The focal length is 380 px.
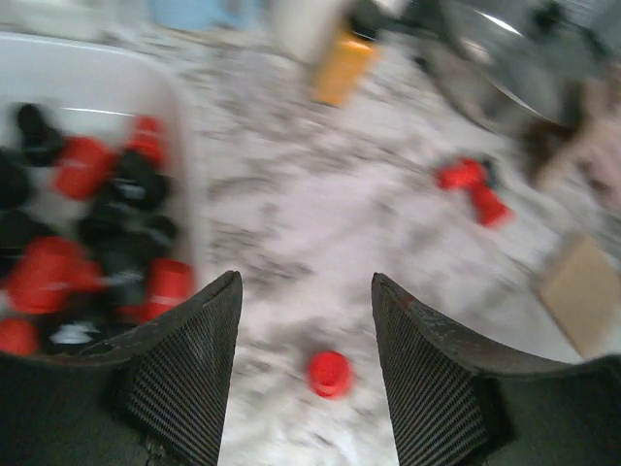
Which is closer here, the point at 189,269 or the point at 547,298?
the point at 189,269

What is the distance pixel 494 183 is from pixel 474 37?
0.846 feet

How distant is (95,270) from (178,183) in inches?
3.77

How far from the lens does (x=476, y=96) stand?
465mm

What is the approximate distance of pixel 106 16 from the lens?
323 millimetres

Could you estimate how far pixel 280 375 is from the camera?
0.995 ft

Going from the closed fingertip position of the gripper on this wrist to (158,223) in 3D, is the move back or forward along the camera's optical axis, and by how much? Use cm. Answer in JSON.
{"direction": "forward", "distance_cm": 13.0}

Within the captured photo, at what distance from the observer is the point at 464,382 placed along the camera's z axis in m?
0.060

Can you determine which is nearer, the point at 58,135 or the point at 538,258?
the point at 58,135

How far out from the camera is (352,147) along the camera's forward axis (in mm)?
417

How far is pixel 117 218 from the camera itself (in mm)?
268

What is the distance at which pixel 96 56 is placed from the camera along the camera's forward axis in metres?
0.275

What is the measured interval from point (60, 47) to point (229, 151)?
0.481 ft

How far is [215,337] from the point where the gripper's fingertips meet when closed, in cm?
4.5

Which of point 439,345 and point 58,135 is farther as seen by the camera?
point 58,135

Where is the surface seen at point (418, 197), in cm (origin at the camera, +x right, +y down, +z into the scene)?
(12.2, -4.2, 42.8)

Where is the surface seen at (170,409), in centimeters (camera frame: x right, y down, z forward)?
(-2.9, 3.7, 7.9)

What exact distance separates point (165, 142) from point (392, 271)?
0.242 meters

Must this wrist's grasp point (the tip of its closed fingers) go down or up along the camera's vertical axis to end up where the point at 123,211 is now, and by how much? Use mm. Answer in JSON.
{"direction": "up", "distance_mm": 35}

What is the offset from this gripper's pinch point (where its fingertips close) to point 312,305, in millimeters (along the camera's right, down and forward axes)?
(9, 44, 185)

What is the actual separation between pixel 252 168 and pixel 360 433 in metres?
0.251

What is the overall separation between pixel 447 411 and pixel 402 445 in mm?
44

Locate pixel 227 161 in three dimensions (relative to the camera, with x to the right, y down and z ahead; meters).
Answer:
(-0.077, -0.068, 0.353)

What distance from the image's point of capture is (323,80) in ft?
1.262

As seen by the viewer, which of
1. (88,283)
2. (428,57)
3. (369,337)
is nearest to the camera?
(88,283)

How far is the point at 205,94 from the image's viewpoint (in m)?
0.369

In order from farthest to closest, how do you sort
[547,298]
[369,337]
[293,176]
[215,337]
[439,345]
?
[547,298]
[293,176]
[369,337]
[215,337]
[439,345]
